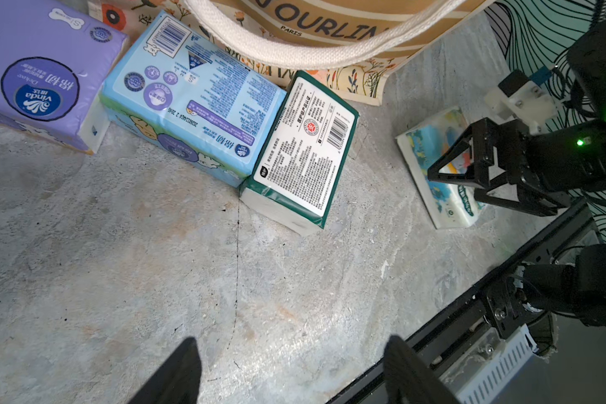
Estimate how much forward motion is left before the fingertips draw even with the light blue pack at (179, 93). Approx. 19.1 cm.
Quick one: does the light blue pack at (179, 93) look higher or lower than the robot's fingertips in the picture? In the picture, the light blue pack at (179, 93) appears higher than the robot's fingertips.
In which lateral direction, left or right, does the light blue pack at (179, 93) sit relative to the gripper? That's left.
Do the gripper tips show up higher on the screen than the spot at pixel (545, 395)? Yes.
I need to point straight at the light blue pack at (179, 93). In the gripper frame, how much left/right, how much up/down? It's 9.9 cm left and 4.4 cm up in the gripper's frame.
